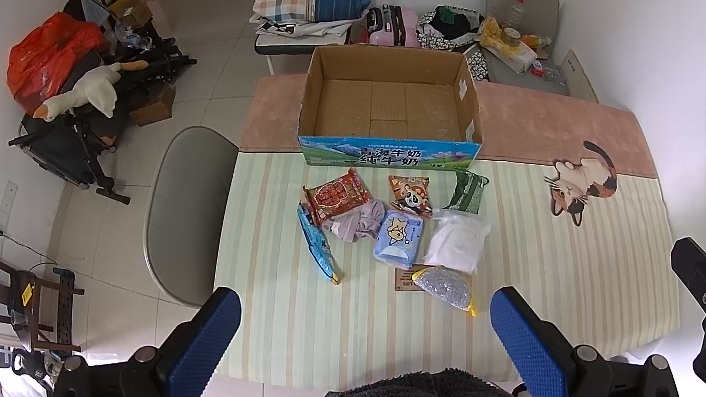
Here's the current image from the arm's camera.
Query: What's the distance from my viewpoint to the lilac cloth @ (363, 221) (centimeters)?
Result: It's about 52.3cm away.
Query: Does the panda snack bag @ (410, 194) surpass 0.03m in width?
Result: yes
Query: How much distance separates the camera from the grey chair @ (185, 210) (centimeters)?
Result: About 50.2cm.
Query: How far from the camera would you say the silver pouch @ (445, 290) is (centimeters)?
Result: Approximately 48.6cm.
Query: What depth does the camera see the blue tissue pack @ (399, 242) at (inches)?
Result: About 20.6in from the camera.
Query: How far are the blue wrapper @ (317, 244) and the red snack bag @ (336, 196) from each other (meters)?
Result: Somewhere around 0.095m.
